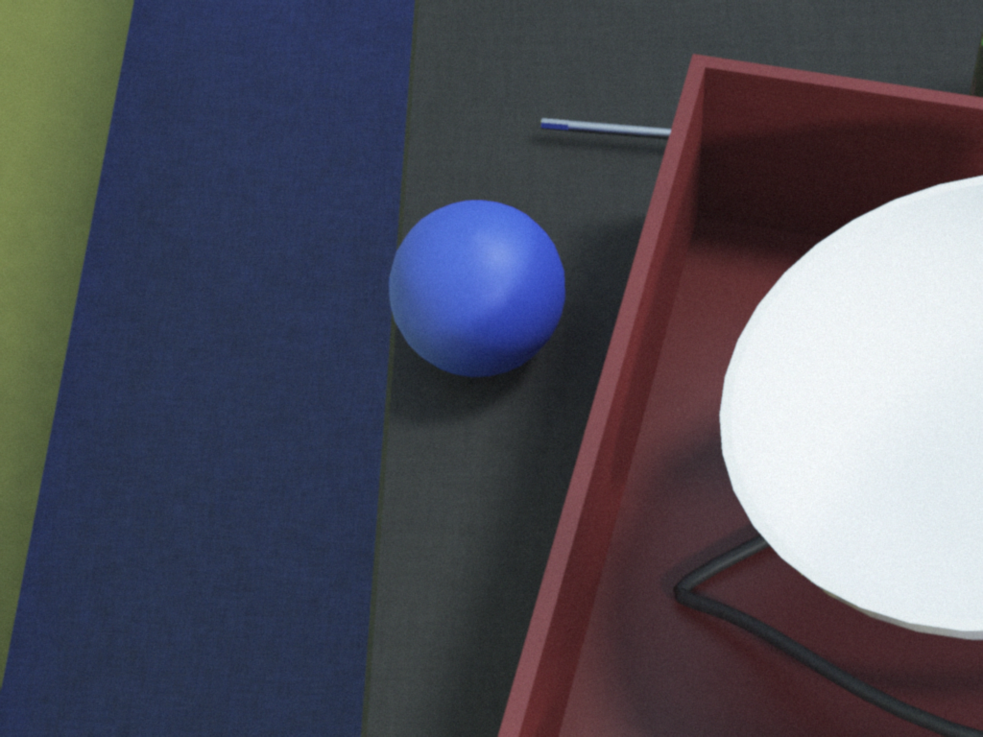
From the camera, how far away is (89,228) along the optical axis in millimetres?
1668

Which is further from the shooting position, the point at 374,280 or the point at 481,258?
the point at 374,280

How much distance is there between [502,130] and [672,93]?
6.4 centimetres

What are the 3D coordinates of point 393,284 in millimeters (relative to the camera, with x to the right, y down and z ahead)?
(-31, -27, 642)

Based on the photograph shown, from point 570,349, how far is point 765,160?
0.294ft

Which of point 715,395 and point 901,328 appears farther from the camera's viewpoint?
point 715,395

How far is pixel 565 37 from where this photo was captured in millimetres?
759

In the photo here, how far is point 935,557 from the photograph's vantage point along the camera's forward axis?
0.553m

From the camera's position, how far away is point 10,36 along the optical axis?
4.739ft

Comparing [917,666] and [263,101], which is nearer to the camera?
[917,666]

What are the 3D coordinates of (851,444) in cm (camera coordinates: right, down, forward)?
(10.3, 2.2, 58.1)

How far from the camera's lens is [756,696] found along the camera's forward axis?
1.931 ft

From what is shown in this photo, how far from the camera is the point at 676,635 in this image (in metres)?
0.602

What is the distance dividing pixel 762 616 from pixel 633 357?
0.087 meters

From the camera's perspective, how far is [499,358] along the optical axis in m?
0.636

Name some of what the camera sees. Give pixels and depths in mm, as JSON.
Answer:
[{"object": "ball", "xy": [476, 288], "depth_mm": 623}]

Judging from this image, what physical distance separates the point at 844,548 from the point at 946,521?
0.100ft

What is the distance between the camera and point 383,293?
1.614m
